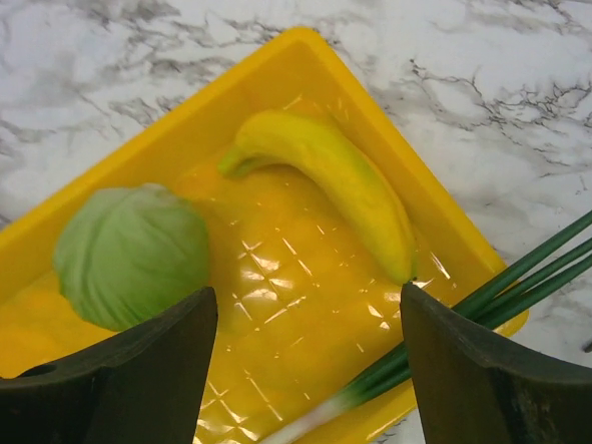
lateral move to align with the banana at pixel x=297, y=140	Left by 0.4 in
distance, fingertips to the green cabbage	5.1 in
gripper tip distance to the yellow tray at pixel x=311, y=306	6.1 in
fingertip plane to the banana	5.1 in
